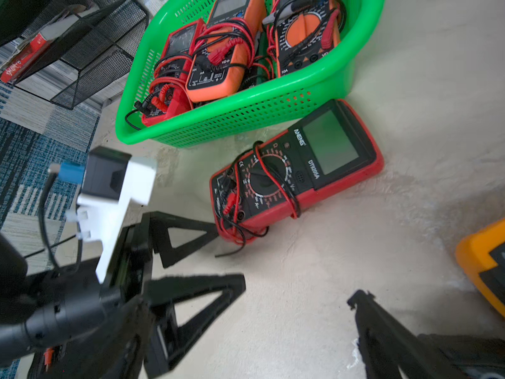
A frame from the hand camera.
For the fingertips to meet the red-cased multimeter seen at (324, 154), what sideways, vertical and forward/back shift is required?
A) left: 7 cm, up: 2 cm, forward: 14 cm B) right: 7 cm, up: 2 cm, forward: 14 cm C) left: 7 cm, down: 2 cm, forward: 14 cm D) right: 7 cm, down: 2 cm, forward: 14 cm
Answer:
B
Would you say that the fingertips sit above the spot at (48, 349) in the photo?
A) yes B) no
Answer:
A
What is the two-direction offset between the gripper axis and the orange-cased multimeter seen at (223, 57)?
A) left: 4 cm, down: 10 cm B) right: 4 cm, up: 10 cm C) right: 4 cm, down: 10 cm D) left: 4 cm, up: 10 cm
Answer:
D
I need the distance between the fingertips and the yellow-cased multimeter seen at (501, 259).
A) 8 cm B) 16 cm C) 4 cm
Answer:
B
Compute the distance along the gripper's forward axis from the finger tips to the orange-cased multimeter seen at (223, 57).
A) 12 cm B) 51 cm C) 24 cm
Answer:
C
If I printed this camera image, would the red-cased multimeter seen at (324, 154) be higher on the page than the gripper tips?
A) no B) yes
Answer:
B
